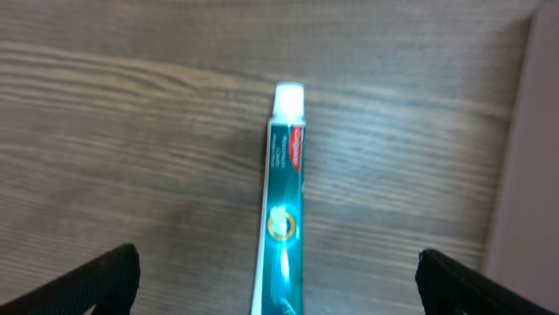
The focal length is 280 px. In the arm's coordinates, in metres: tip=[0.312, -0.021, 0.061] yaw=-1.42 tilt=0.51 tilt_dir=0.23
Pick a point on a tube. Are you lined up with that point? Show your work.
Tube: at (278, 278)
Going straight down, the gripper lands at: (283, 227)
Offset right in the image ≈ -0.002 m
Offset up in the image ≈ -0.027 m
Image right, in the arm's axes = (cos(yaw), sin(yaw)) = (cos(-1.42), sin(-1.42)) = (0.150, -0.989)
Image up, in the arm's axes = (-sin(yaw), cos(yaw)) = (0.989, 0.150)
Move = offset right * image right + offset up * image up = -0.002 * (0.150, -0.989) + (-0.027) * (0.989, 0.150) = (-0.027, -0.002) m
Goal = tip + move = (0.312, -0.021) + (-0.027, -0.002) = (0.285, -0.023) m
Distance to move = sqrt((-0.027)^2 + (-0.002)^2) = 0.027 m
Lined up (within 0.02 m)? 0.027 >= 0.02, so no
